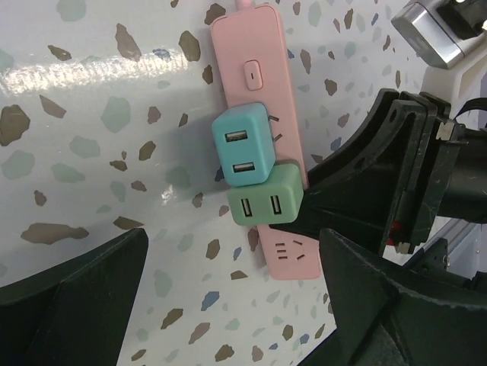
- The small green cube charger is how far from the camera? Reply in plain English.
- Its depth is about 169 mm.
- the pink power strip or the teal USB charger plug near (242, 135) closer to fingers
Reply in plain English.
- Nearer: the teal USB charger plug
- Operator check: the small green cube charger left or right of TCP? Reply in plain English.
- Going by the photo, right.
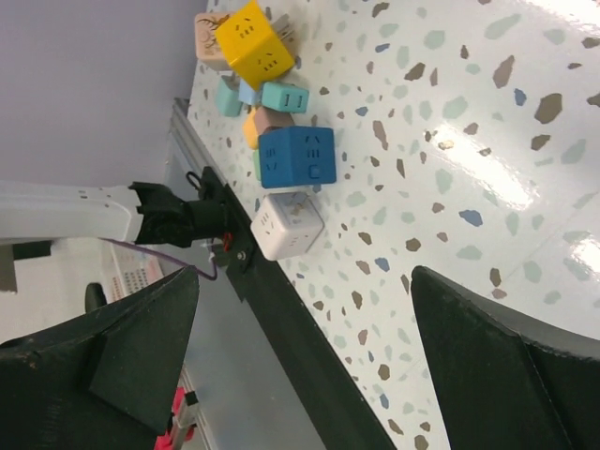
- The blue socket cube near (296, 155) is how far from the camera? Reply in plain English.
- Its depth is about 363 mm.
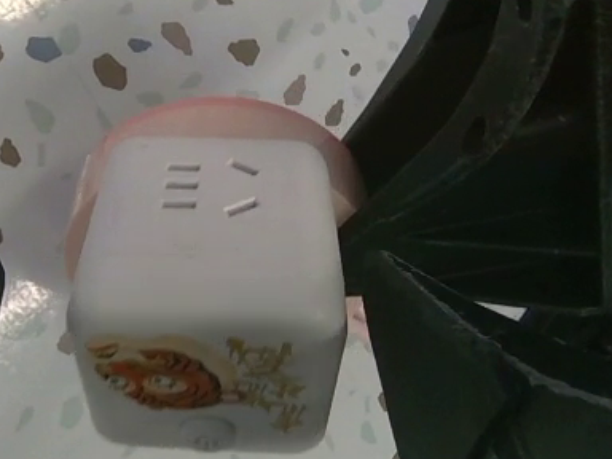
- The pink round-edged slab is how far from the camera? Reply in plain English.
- Its depth is about 178 mm.
